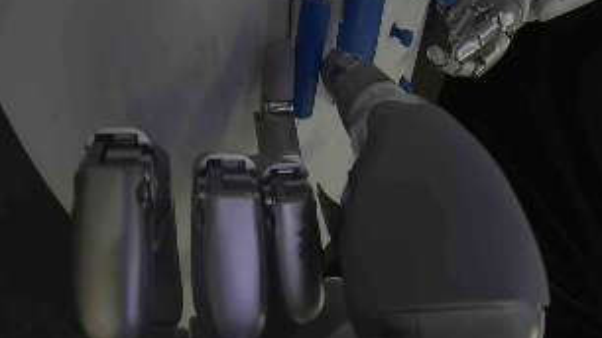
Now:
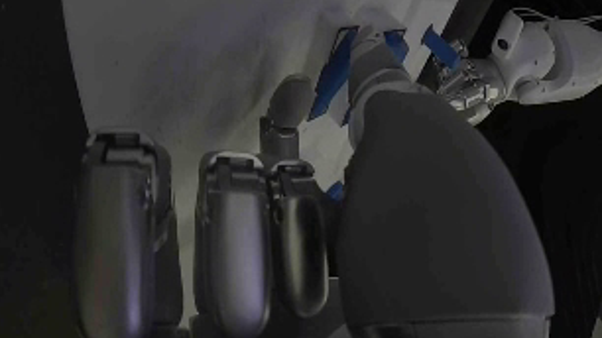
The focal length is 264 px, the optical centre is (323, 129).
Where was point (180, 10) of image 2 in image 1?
[104, 42]
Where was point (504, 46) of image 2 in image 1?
out of view
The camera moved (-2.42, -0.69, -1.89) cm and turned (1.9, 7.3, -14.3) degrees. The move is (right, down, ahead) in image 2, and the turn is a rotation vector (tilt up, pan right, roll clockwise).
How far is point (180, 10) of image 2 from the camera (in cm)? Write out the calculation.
Same point in image 1: (104, 42)
Lens distortion: too large to triangulate
Depth: about 7.8 cm
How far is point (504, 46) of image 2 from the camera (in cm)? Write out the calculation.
Same point in image 1: out of view, so can't triangulate
Depth: about 35.3 cm
